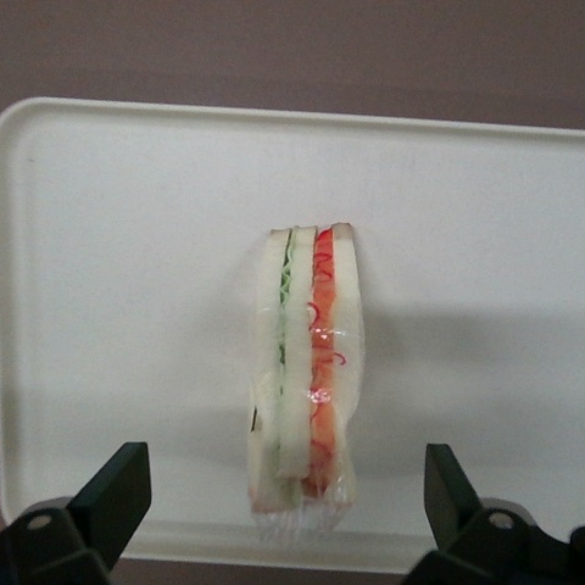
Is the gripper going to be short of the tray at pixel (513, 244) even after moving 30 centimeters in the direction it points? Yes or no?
No.
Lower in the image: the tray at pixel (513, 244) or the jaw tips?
The jaw tips.
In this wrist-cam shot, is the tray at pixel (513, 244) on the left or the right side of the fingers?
right
